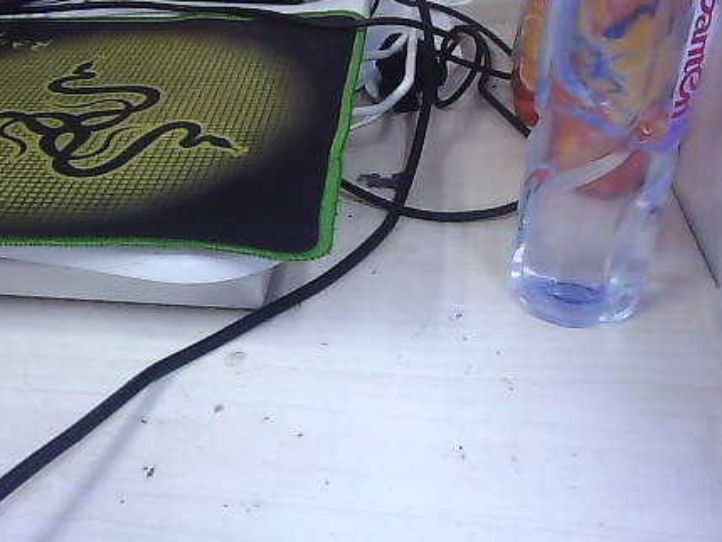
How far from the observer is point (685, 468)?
0.917 ft

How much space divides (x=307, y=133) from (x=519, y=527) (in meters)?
0.186

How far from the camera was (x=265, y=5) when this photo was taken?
19.03 inches

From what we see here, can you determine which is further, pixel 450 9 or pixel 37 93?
pixel 450 9

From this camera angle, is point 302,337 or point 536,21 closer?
point 302,337

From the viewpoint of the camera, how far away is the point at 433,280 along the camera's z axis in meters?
0.368

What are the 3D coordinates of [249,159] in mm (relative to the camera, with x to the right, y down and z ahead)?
(-47, -48, 325)

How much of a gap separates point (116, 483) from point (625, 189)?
0.221 metres

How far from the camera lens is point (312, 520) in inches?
10.18

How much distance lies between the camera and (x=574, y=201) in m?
0.312

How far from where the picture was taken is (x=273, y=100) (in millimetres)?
371

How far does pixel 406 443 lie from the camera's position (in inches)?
11.26

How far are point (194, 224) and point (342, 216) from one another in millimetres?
138

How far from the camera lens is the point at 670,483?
274mm

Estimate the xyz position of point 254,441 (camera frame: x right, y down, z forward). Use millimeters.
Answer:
(-40, 65, 286)

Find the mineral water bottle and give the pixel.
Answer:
[613,113]

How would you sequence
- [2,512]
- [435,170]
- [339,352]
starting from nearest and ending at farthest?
[2,512]
[339,352]
[435,170]

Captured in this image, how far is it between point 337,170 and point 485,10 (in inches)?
15.78
